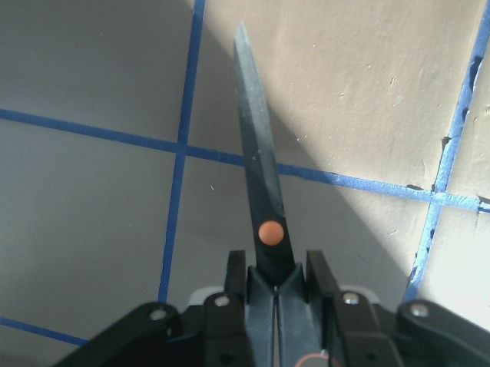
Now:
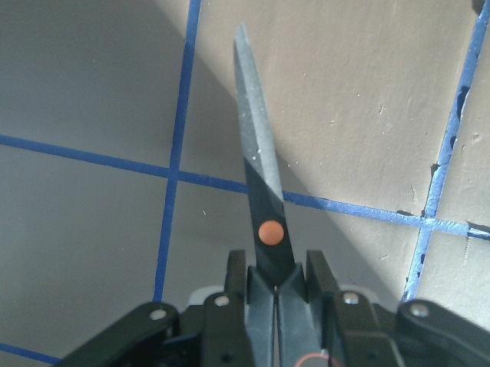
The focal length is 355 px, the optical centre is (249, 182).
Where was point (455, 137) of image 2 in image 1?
[467, 109]
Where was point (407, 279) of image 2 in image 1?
[416, 255]
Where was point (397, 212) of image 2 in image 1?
[407, 186]
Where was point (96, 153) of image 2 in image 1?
[103, 128]
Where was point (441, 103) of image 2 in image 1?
[453, 74]
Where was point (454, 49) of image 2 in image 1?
[468, 18]
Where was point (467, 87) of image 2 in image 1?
[480, 57]
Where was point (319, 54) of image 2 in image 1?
[329, 24]
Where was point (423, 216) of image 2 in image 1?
[433, 190]
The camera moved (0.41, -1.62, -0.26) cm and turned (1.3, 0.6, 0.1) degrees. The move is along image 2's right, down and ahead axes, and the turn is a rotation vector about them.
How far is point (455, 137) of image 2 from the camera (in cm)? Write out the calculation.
Same point in image 1: (467, 109)
Lens distortion: small
Without the rotation = (467, 109) rotated by (-1.3, -0.6, -0.1) degrees = (461, 117)
Parallax in y = 117 - 137 = -20 px
Pixels from centre = 117 - 182 = -65 px
Depth = (focal length × move down - pixels from centre × move ahead) / parallax = (355 × (-1.62) - (-65) × (-0.26)) / (-20) = (-575.1 - 16.9) / (-20) = -592 / (-20) = 29.6 cm
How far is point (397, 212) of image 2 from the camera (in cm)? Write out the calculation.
Same point in image 1: (407, 186)
Lens distortion: small
Without the rotation = (407, 186) rotated by (-1.3, -0.6, -0.1) degrees = (403, 194)
Parallax in y = 194 - 212 = -18 px
Pixels from centre = 194 - 182 = 12 px
Depth = (focal length × move down - pixels from centre × move ahead) / parallax = (355 × (-1.62) - 12 × (-0.26)) / (-18) = (-575.1 - (-3.12)) / (-18) = -571.98 / (-18) = 31.8 cm
